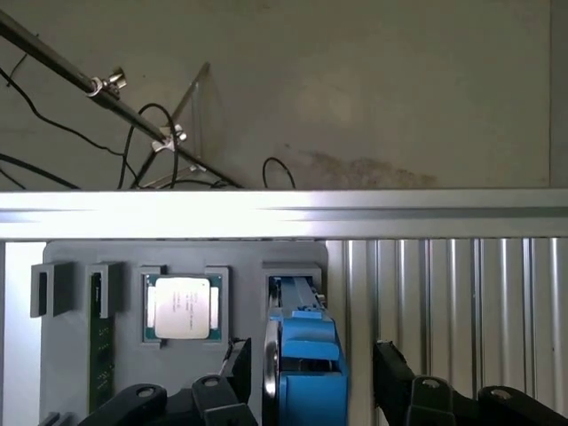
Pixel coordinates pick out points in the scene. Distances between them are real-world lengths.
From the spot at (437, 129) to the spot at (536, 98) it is 34.1cm.
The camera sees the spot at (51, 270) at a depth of 22.8cm.
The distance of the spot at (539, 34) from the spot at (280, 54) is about 85.4cm.
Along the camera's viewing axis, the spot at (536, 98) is 112.3cm out.
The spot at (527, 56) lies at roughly 113.1cm from the camera.
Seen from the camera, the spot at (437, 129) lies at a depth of 111.8cm.
